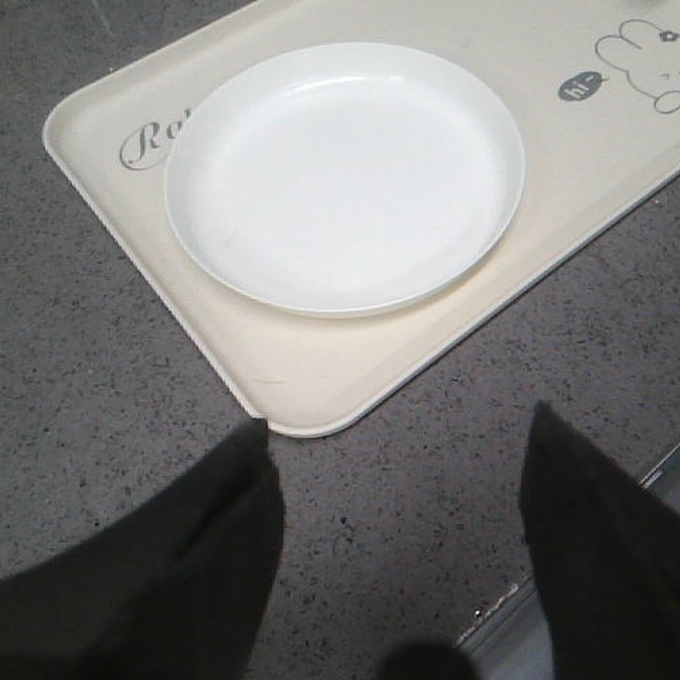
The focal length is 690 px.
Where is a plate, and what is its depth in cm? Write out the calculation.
Pixel: (344, 177)
Endpoints: (166, 179), (523, 179)
Size in the image = 523 - 166 = 357 px
Real size ≈ 18.3 cm
Depth = focal length · real size / size in the image = 690 · 18.3 / 357 = 35.4 cm
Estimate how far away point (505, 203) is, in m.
0.35
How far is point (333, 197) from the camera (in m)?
0.37
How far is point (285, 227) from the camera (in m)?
0.36
